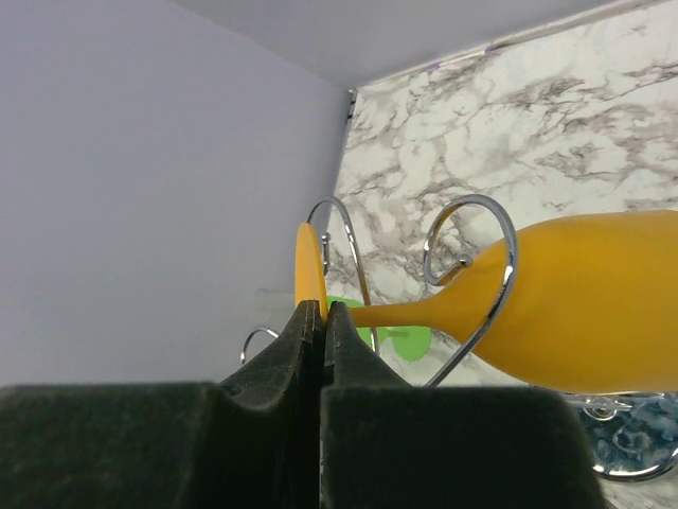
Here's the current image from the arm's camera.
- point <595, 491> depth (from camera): 2.9 cm
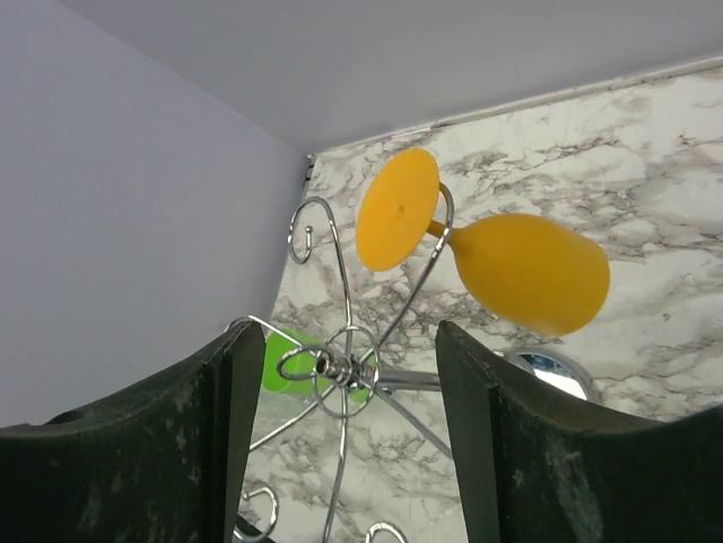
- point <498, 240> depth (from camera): 27.8 cm
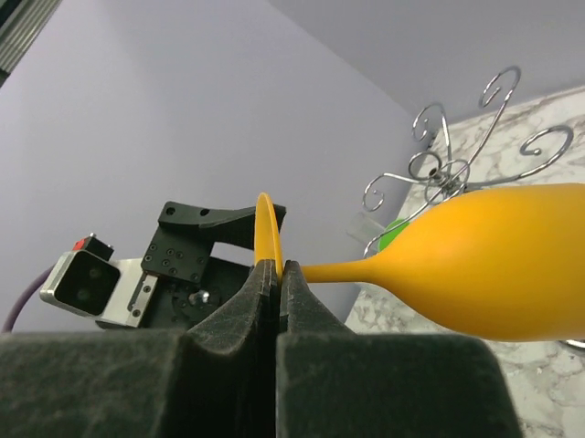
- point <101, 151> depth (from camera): 76.4 cm
